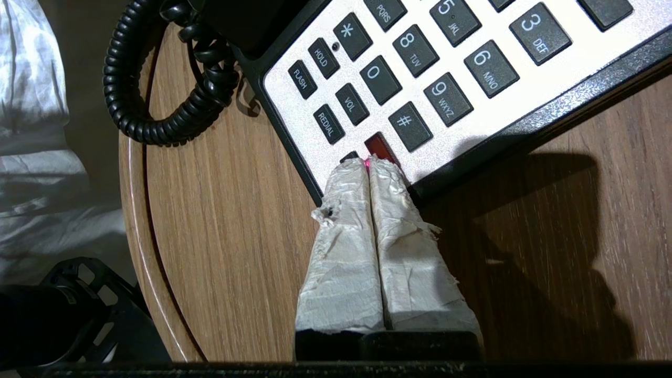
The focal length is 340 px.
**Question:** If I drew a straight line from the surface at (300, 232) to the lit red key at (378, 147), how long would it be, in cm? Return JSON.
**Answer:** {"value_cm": 7.7}

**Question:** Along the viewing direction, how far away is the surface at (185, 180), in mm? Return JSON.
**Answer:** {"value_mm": 213}

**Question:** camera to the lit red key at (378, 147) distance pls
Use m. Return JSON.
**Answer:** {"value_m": 0.123}

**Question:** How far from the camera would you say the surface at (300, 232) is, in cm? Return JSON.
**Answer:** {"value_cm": 18.0}

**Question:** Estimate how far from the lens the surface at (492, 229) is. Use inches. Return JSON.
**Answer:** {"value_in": 5.6}

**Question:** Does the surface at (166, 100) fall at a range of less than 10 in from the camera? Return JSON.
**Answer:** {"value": true}

